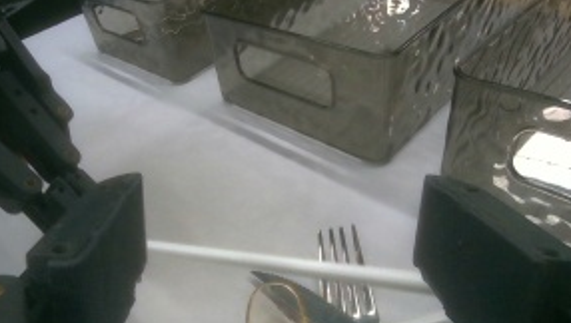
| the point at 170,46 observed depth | 14 in |
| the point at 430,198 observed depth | 4 in |
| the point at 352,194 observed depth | 10 in |
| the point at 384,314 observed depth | 8 in |
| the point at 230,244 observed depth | 9 in |
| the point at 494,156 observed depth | 9 in |
